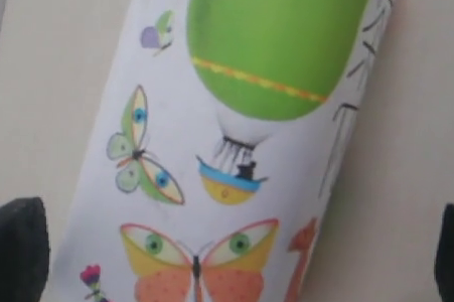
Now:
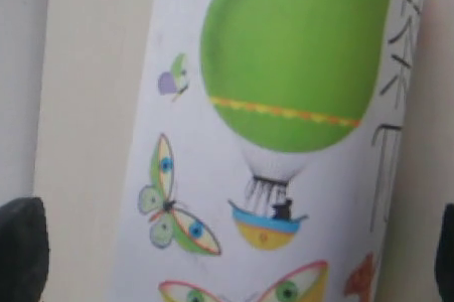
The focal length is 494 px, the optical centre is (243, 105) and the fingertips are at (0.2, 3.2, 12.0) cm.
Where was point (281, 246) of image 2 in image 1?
[240, 203]
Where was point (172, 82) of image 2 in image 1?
[156, 37]
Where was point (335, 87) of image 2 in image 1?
[311, 64]
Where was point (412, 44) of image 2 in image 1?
[380, 33]
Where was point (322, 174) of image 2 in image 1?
[287, 142]
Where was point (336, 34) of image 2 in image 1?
[319, 16]
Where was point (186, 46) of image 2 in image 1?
[175, 5]
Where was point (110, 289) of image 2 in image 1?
[69, 226]
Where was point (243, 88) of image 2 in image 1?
[225, 53]
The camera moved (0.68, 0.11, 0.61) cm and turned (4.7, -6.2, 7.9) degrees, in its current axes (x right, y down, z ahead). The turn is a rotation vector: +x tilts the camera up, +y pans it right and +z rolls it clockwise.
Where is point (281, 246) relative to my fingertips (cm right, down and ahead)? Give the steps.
Same point in image 1: (240, 203)
Lens distortion: small
Without the rotation = (240, 203) rotated by (-4.7, 6.2, -7.9) degrees = (311, 242)
Disparity in x = 311 − 281 = 30 px
Pixels from centre = 311 − 243 = 68 px
Depth = (focal length × move right − pixels from centre × move ahead) ÷ disparity = (494 × 0.68 − 68 × 0.61) ÷ 30 = (335.92 − 41.48) ÷ 30 = 294.44 ÷ 30 = 9.8 cm
Right of the camera = (x − centre x) × depth ÷ focal length = (281 − 243) × 9.8 ÷ 494 = 0.8 cm
Down from the camera = (y − centre y) × depth ÷ focal length = (246 − 105) × 9.8 ÷ 494 = 2.8 cm
Offset = (right, down, depth) − fingertips = (0.8, 2.8, 9.8) − (0.2, 3.2, 12.0) = (0.6, -0.4, -2.2) cm
Between the fingers? maybe
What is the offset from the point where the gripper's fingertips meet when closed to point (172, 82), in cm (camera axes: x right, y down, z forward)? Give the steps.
Same point in image 1: (156, 37)
Lens distortion: small
Without the rotation = (156, 37) rotated by (-4.7, 6.2, -7.9) degrees = (205, 87)
Disparity in x = 205 − 172 = 33 px
Pixels from centre = 205 − 243 = -38 px
Depth = (focal length × move right − pixels from centre × move ahead) ÷ disparity = (494 × 0.68 − (-38) × 0.61) ÷ 33 = (335.92 − (-23.18)) ÷ 33 = 359.1 ÷ 33 = 10.9 cm
Right of the camera = (x − centre x) × depth ÷ focal length = (172 − 243) × 10.9 ÷ 494 = -1.6 cm
Down from the camera = (y − centre y) × depth ÷ focal length = (82 − 105) × 10.9 ÷ 494 = -0.5 cm
Offset = (right, down, depth) − fingertips = (-1.6, -0.5, 10.9) − (0.2, 3.2, 12.0) = (-1.8, -3.7, -1.1) cm
Between the fingers? no
